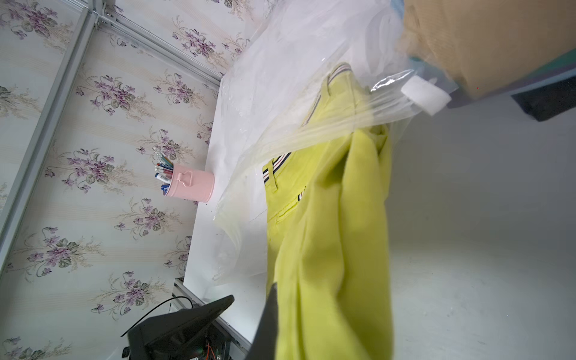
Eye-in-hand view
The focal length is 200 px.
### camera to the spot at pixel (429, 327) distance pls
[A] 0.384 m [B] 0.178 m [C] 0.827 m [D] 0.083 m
[B] 0.178 m

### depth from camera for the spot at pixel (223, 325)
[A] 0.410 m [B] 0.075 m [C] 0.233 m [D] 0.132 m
[A] 0.410 m

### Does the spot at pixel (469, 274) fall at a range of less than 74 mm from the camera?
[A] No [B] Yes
[A] No

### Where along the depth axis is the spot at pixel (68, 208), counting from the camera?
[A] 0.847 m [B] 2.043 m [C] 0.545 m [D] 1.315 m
[C] 0.545 m

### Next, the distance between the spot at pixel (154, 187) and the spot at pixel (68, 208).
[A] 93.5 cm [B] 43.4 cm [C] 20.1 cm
[C] 20.1 cm

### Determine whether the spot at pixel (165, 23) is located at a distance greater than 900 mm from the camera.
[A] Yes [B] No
[B] No

